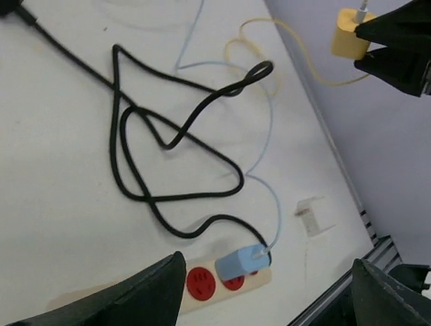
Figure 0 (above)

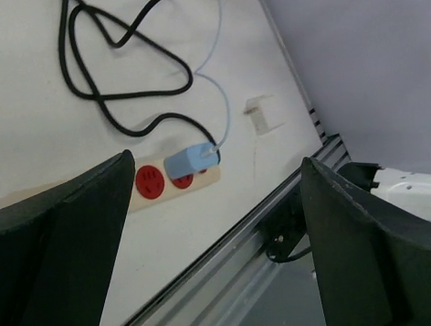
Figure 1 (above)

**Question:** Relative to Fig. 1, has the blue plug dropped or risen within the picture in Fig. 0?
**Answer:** Dropped

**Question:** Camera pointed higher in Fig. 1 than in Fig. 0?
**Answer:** No

